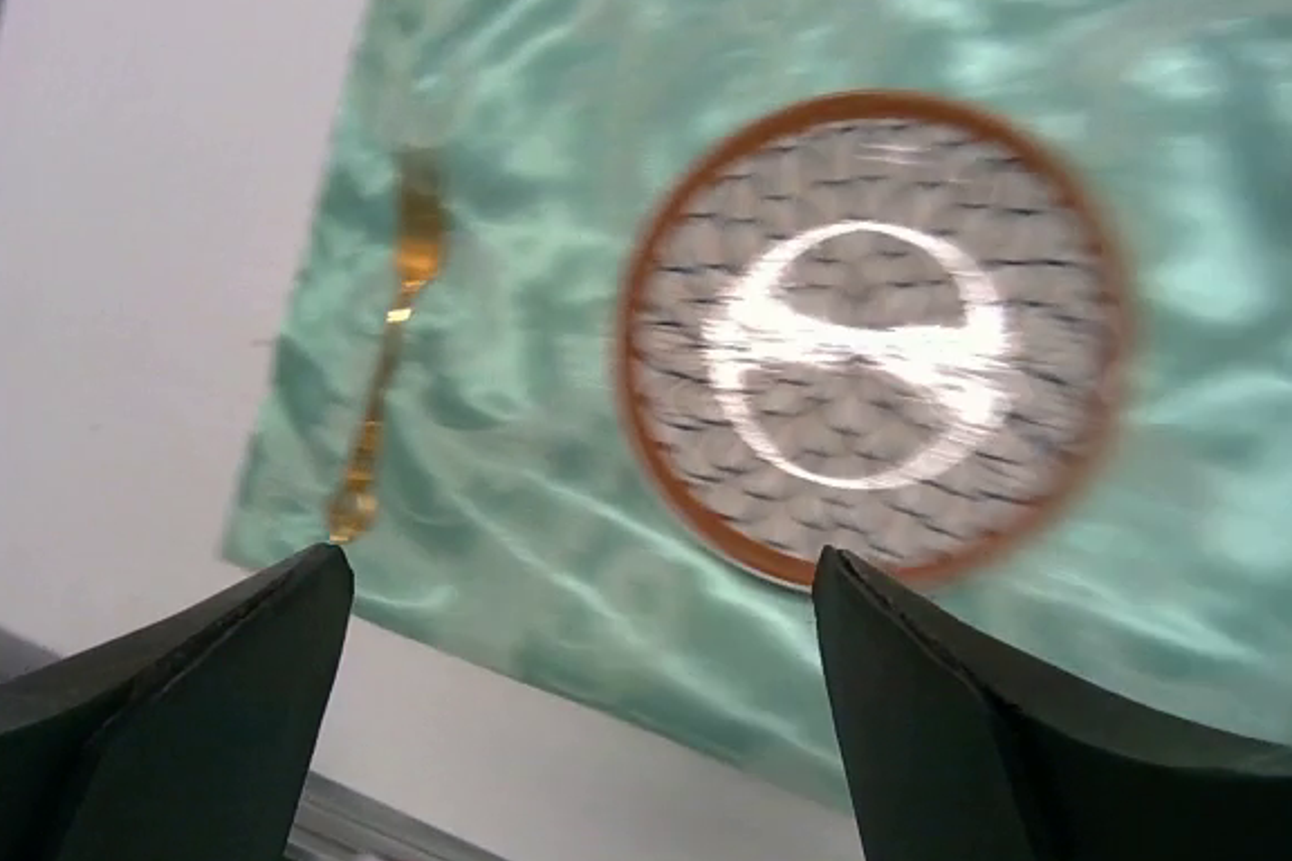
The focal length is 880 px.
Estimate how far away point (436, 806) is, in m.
0.437
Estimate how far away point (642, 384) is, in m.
0.387
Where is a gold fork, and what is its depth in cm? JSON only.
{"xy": [420, 256], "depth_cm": 44.8}
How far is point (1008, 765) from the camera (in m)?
0.079
